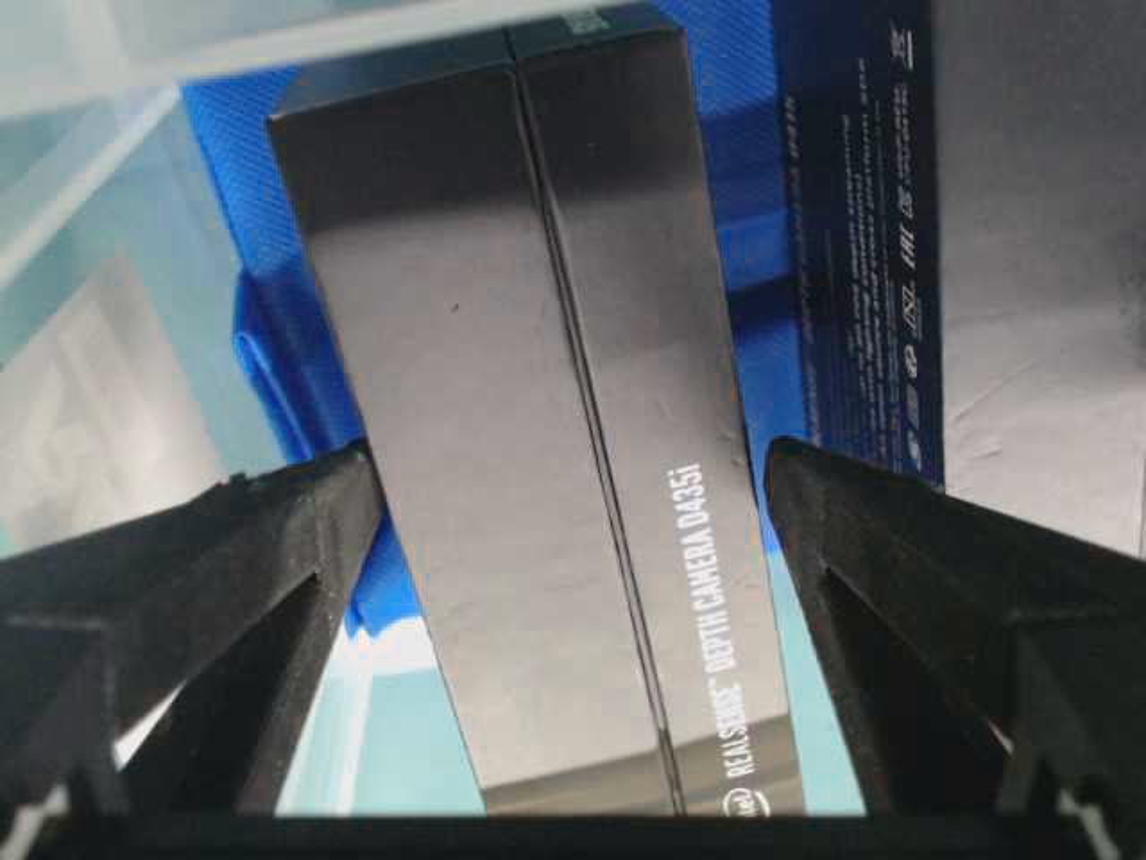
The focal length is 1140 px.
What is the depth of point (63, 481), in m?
0.135
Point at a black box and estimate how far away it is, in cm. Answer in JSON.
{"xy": [606, 76], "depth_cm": 12.8}
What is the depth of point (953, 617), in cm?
10.0
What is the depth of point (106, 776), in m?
0.094
